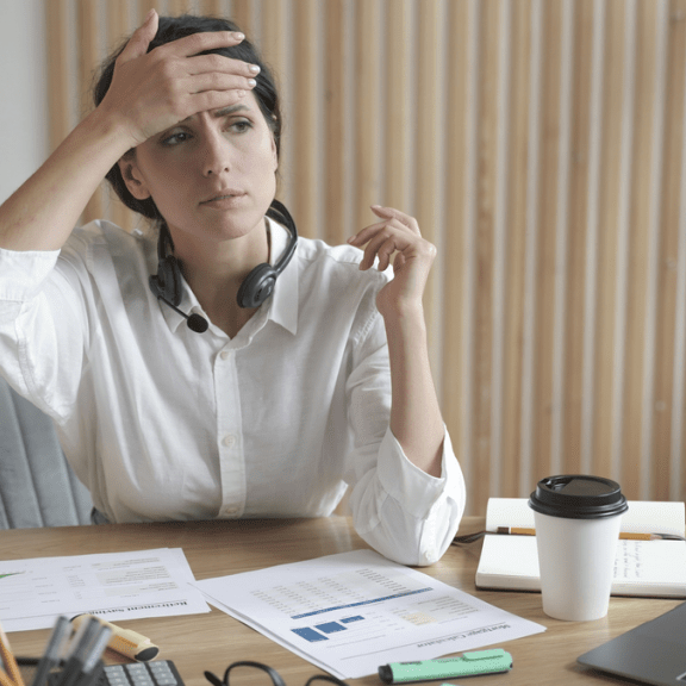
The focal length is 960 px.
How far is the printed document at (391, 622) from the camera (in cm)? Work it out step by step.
Edges: (198, 583), (543, 631)
True size ≈ 39.0 cm
Size in the image = √((543 - 198)² + (631 - 583)²) = 348 px
Distance from the camera = focal length × true size / size in the image = 960 × 39.0 / 348 = 107.6 cm
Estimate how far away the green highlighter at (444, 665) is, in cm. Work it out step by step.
Edges: (378, 676), (511, 658)
True size ≈ 12.8 cm
Size in the image = √((511 - 378)² + (676 - 658)²) = 134 px
Distance from the camera = focal length × true size / size in the image = 960 × 12.8 / 134 = 91.7 cm
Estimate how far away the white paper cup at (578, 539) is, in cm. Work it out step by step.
Edges: (578, 474), (578, 621)
True size ≈ 15.9 cm
Size in the image = 621 - 474 = 147 px
Distance from the camera = focal length × true size / size in the image = 960 × 15.9 / 147 = 103.8 cm
